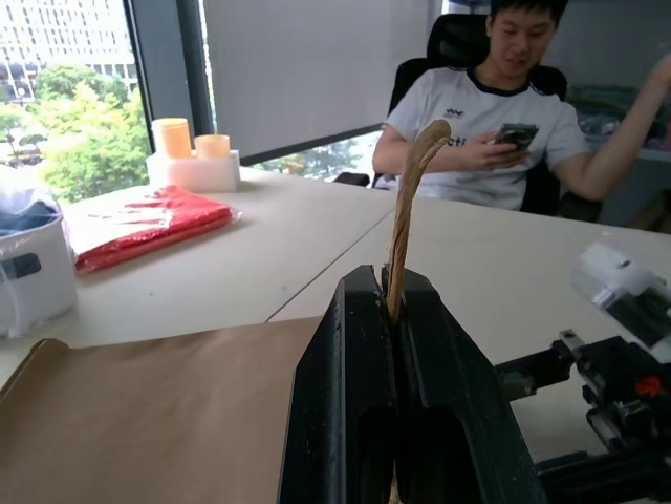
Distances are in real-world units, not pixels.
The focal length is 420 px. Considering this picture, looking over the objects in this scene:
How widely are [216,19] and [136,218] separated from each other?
69.5cm

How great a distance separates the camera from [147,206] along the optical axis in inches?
22.30

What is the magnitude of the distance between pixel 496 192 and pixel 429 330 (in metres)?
1.021

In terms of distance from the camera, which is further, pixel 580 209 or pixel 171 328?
pixel 580 209

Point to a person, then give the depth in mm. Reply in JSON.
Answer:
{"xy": [483, 105], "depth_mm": 1031}

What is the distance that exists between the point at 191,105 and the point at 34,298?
78.5 cm

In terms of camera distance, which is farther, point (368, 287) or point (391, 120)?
point (391, 120)

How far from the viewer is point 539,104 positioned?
1022 mm

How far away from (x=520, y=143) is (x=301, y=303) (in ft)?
2.315

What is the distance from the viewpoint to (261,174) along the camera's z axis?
2.647 ft

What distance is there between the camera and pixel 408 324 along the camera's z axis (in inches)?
2.68

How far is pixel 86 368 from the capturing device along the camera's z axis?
10.92 inches

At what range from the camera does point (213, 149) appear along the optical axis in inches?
27.35

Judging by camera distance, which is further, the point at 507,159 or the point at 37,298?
the point at 507,159

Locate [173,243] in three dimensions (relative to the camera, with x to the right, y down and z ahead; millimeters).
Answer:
(-202, -13, 515)

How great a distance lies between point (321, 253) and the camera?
1.640ft

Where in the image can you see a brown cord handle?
(404, 189)

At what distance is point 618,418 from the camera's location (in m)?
0.181

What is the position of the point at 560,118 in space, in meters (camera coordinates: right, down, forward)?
(0.551, -0.334, 1.012)
